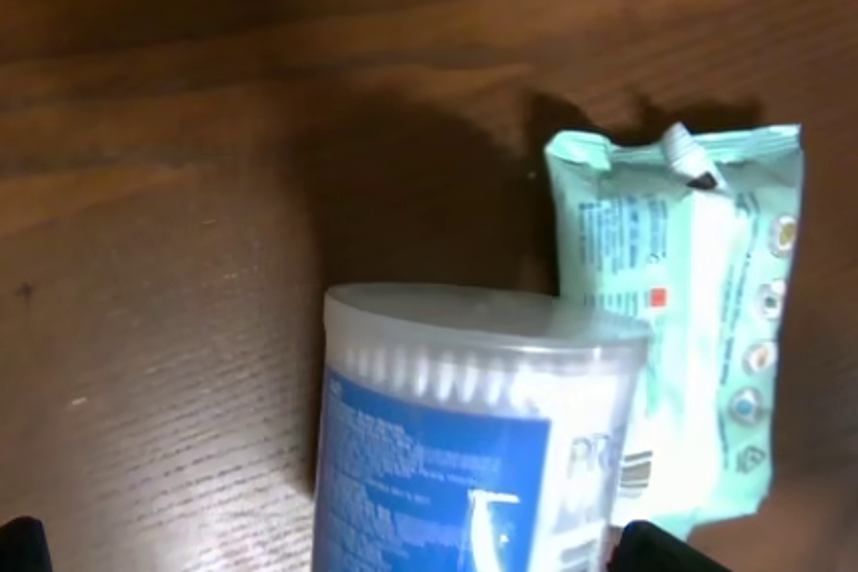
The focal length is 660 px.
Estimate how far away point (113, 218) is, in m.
0.184
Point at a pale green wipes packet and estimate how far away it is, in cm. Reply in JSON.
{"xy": [679, 206], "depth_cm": 18.0}
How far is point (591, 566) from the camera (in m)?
0.143
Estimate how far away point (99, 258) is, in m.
0.185
